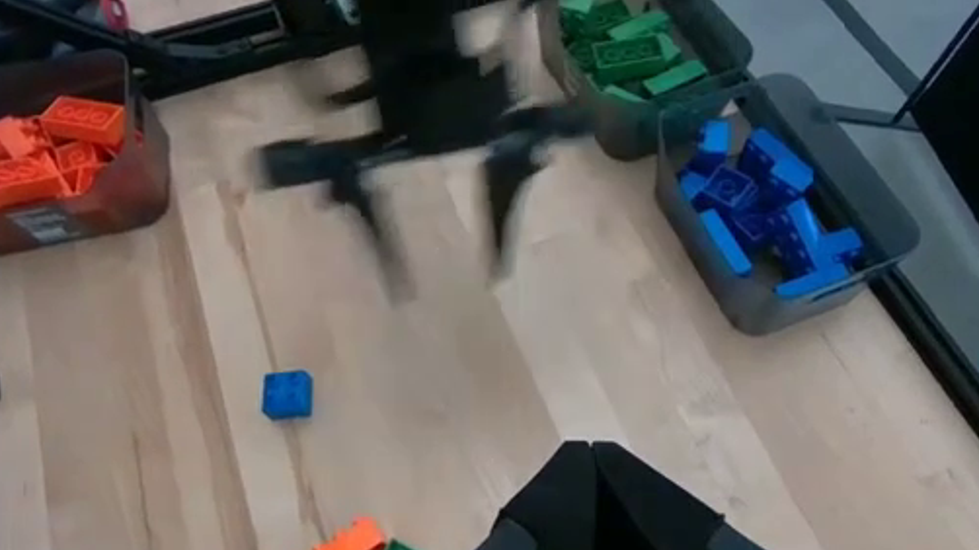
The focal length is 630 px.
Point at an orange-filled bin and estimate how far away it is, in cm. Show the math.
Position in the image: (36, 133)
Edge pixels: (19, 65), (48, 244)
Size in pixels = √((48 − 19)² + (244 − 65)²) = 181 px
True size ≈ 15.6 cm
Distance = focal length × true size ÷ size in pixels = 630 × 15.6 ÷ 181 = 54.3 cm
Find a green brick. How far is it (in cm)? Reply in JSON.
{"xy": [638, 28], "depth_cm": 61.7}
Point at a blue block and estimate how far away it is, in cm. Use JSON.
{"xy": [287, 387], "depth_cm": 48.7}
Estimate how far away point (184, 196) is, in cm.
58.7
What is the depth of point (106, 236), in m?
0.568
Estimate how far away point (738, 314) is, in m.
0.514
